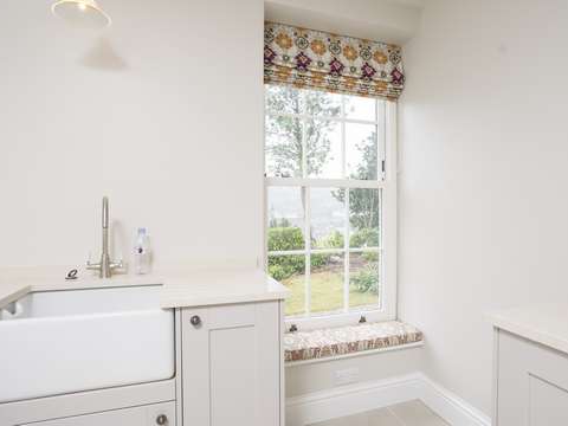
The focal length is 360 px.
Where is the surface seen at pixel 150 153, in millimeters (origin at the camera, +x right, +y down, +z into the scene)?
(-666, -302, 1881)

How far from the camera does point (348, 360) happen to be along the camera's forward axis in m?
2.07

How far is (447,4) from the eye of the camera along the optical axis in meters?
1.96

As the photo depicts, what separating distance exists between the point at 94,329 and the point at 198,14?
159 cm

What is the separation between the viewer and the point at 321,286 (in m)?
2.30

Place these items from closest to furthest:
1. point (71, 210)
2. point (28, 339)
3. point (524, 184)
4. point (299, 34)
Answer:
point (28, 339)
point (524, 184)
point (71, 210)
point (299, 34)

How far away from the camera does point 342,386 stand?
207cm

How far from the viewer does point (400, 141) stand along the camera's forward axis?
239 cm

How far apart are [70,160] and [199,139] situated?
1.97 feet

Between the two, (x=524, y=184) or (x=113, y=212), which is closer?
(x=524, y=184)

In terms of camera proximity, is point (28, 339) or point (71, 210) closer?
point (28, 339)

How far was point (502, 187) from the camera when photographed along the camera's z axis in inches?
63.2

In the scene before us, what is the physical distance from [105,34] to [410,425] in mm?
2549

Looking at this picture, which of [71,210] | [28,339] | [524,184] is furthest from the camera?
[71,210]

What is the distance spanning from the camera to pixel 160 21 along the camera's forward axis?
188cm

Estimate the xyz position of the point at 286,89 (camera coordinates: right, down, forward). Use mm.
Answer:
(24, -765, 2239)

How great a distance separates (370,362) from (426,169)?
1.20 metres

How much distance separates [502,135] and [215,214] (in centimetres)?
146

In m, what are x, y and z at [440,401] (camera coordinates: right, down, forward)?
(0.89, 1.07, 1.99)

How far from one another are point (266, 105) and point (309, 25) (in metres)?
0.54

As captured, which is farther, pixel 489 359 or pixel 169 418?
pixel 489 359

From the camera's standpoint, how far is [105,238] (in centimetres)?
175

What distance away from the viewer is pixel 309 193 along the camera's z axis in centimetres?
227
